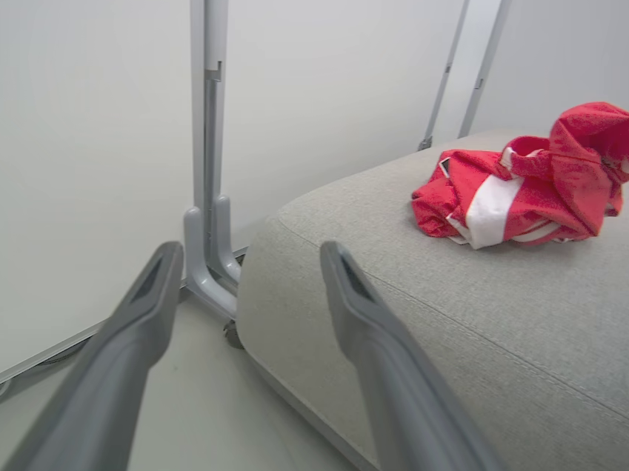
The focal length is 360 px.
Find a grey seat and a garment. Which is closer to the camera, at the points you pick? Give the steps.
Grey seat: at (576, 332), depth ≈ 29.9 cm
Garment: at (533, 194), depth ≈ 35.9 cm
Depths: 29.9 < 35.9
Closer to the camera: grey seat
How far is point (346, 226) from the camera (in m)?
0.451
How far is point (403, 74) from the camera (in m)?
1.093
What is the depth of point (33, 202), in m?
0.489
